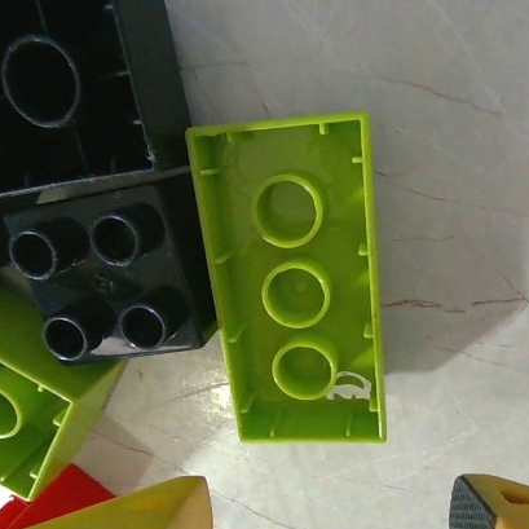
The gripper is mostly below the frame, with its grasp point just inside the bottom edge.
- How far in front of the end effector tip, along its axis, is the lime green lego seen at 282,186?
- 2.6 centimeters
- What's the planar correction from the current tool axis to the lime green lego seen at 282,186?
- 0.9 centimeters to the left, 5.2 centimeters up
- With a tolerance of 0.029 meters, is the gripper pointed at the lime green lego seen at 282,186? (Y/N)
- N
